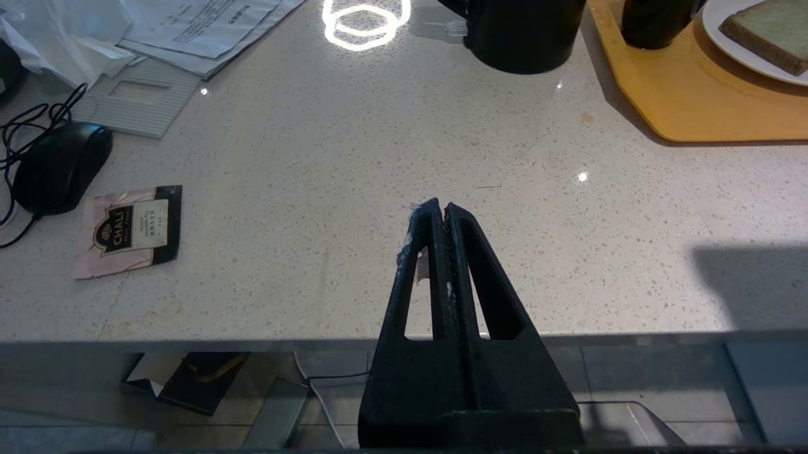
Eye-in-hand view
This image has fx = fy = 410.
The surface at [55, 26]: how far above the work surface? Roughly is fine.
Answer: Its height is 49 millimetres.
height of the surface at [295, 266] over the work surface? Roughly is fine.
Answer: It's 0 millimetres up.
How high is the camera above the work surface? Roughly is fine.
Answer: The camera is at 334 millimetres.
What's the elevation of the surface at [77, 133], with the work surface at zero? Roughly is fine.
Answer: Its height is 24 millimetres.
